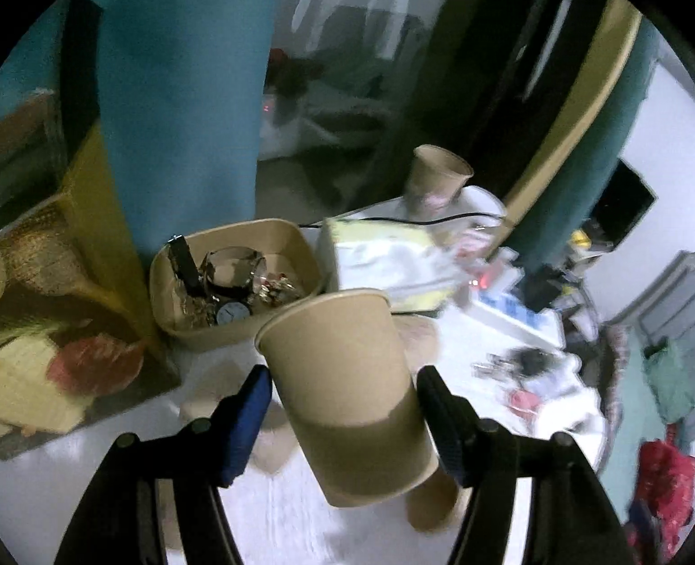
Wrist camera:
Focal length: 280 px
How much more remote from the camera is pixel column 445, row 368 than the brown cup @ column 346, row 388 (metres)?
I'd say 0.215m.
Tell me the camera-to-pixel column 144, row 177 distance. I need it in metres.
I'd estimate 0.178m.
